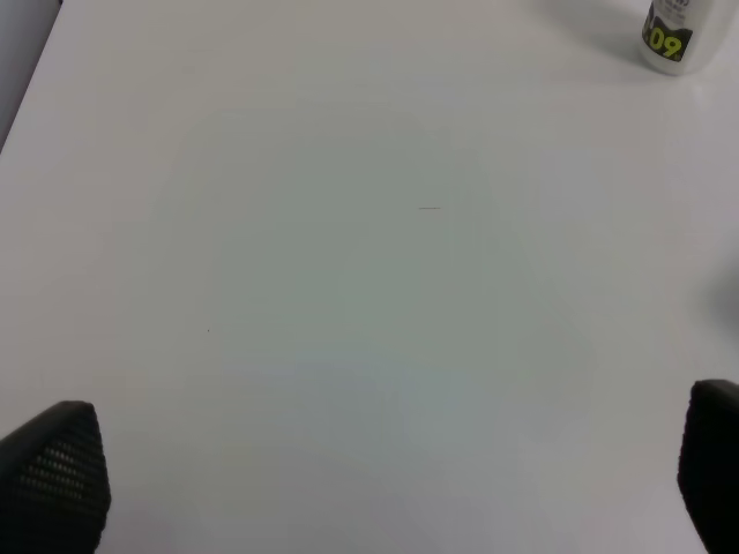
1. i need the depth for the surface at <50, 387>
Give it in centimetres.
about 39.3cm
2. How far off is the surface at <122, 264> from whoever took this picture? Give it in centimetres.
about 43.5cm
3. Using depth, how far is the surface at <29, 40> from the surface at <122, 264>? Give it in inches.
about 10.2in
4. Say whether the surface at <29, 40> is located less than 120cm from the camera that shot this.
yes
